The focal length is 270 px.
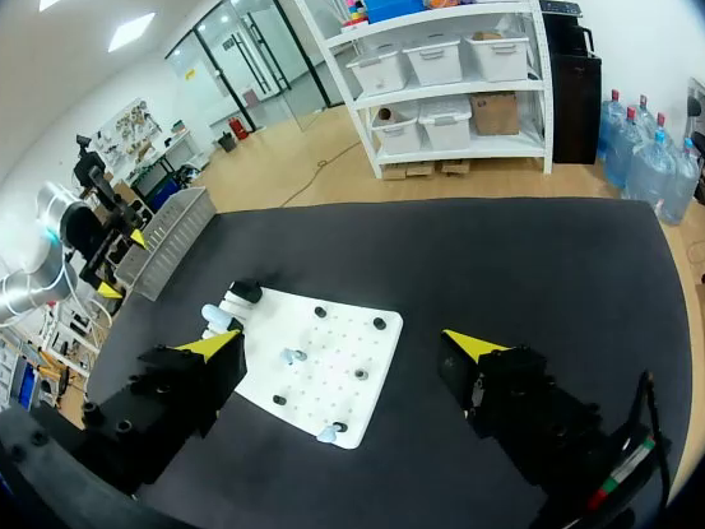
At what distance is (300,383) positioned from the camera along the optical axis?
0.28 metres

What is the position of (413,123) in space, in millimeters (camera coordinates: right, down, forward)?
(354, -806, 1368)

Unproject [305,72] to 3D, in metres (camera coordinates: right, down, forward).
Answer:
(-0.631, -2.529, 2.866)

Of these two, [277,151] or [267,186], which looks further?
[277,151]

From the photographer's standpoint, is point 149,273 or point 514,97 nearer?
point 149,273

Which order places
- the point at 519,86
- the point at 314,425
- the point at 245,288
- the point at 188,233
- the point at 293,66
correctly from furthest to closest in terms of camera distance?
1. the point at 293,66
2. the point at 519,86
3. the point at 188,233
4. the point at 245,288
5. the point at 314,425

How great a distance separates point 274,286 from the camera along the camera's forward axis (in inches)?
15.97

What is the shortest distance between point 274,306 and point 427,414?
25.0cm

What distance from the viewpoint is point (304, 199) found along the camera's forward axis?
1.99 meters

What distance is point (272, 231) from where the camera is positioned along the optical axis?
0.50 meters

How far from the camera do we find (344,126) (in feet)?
8.56

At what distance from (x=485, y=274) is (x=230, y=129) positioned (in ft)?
16.12

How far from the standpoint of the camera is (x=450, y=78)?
3.495 ft

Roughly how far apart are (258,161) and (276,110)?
127.8cm

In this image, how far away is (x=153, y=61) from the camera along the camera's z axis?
260.0cm

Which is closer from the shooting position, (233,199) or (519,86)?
(519,86)

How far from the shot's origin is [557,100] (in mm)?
928

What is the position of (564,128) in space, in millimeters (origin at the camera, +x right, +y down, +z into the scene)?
(1217, -742, 1031)

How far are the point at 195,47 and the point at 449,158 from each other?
4.25 m

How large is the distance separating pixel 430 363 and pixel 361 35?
1.48 metres

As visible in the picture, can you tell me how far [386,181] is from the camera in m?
1.75

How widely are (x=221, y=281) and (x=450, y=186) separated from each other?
4.612 feet

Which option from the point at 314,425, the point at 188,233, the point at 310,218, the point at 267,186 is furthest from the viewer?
the point at 267,186
